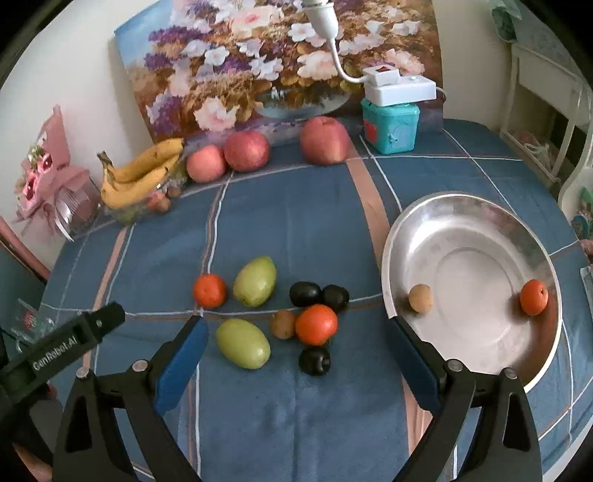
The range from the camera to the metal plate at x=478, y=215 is 8.4 inches.
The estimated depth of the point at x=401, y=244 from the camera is 8.3 inches.
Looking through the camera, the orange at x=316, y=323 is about 6.9 inches away.
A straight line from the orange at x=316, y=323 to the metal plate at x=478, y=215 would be 9.4 inches long.
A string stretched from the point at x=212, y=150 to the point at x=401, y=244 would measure 12.9 inches.
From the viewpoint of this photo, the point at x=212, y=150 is 13.5 inches away.
